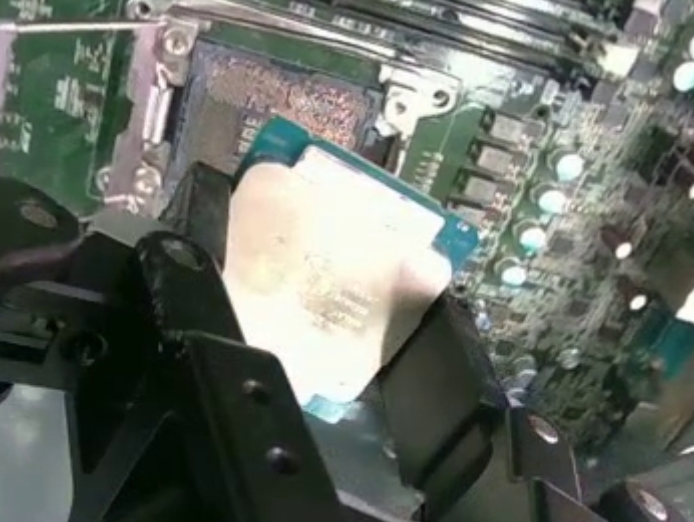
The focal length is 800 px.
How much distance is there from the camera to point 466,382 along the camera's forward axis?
0.433ft

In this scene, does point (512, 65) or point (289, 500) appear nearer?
point (289, 500)

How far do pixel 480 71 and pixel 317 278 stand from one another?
0.130m

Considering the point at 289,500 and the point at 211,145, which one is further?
the point at 211,145

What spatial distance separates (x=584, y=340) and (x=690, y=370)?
0.120ft

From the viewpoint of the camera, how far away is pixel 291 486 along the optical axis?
0.074 metres

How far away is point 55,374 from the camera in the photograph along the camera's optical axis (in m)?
0.101

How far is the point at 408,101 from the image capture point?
24.9cm

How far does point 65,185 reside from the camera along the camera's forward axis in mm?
261

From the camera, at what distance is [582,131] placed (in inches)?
10.33

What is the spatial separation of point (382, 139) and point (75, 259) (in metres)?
0.164

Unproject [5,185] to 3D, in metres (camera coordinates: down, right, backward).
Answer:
(-0.010, -0.046, -0.102)

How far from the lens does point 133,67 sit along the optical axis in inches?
9.03

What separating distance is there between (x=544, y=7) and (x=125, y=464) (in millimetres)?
197

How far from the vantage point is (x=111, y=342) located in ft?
0.338

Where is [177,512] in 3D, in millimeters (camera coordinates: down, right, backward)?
(24, -16, -74)

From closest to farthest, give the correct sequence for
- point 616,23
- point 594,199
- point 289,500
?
1. point 289,500
2. point 616,23
3. point 594,199

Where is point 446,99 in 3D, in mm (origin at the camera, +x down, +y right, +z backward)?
(-50, 30, -255)

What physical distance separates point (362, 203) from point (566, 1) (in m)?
0.134

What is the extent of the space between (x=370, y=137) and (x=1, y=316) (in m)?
0.174

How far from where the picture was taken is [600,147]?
0.265 m

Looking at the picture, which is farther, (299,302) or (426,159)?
(426,159)

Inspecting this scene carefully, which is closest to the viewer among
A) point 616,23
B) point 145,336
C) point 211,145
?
point 145,336
